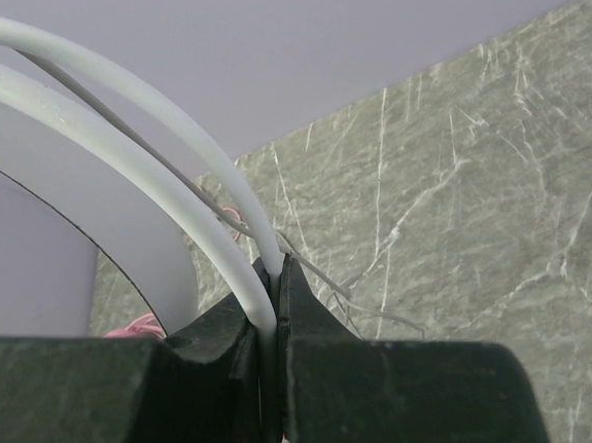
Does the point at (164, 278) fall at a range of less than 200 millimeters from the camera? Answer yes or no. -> yes
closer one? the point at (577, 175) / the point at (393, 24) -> the point at (577, 175)
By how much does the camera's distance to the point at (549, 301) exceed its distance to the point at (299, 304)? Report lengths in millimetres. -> approximately 381 millimeters
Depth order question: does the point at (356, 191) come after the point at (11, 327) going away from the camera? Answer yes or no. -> no
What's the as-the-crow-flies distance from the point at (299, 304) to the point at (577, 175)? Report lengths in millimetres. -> approximately 548 millimeters
